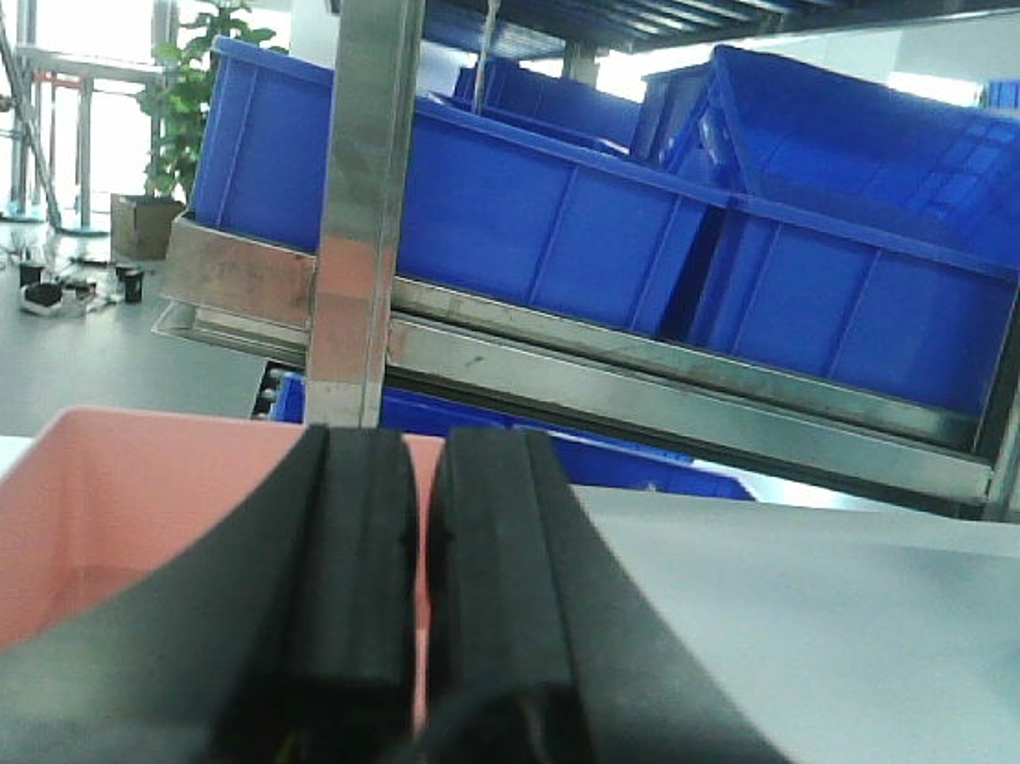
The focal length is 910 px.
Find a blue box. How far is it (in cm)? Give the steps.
Position in the image: (833, 299)
Opposite edges: (710, 267), (1001, 344)
Apparent size = √((1001 - 710)² + (344 - 267)²) = 301 px
Physical size ≈ 29.2 cm
Depth = focal length × physical size / apparent size = 910 × 29.2 / 301 = 88.3 cm
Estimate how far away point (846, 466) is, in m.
0.856
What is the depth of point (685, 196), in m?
0.834
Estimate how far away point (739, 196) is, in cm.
86.2
